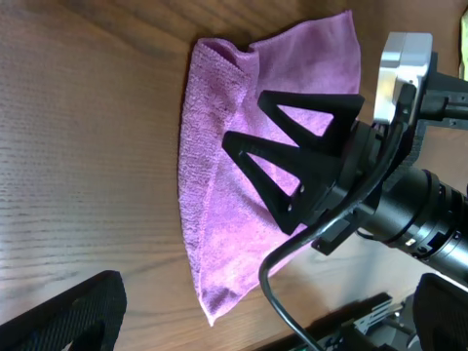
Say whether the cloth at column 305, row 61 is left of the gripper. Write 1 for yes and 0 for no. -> 0
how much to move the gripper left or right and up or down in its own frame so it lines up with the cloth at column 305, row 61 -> Move the gripper 4.1 centimeters right and 3.4 centimeters up.
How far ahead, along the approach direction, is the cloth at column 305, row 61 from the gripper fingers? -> Around 27.5 centimeters to go.
